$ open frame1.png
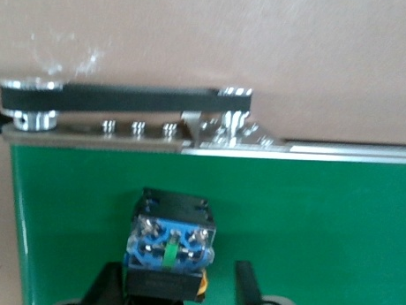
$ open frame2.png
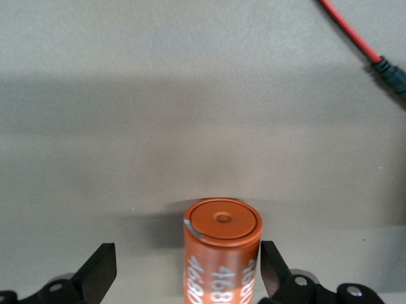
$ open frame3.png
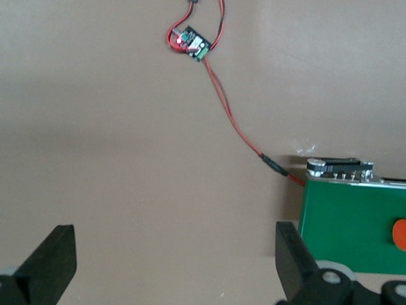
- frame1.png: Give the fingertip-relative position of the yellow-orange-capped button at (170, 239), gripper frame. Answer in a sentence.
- Relative to the gripper's fingertips, the yellow-orange-capped button at (170, 239) is positioned 0.0 inches left, 1.2 inches up and 1.2 inches back.
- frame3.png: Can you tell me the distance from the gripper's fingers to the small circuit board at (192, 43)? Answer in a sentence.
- The Euclidean distance from the gripper fingertips to the small circuit board at (192, 43) is 15.9 inches.
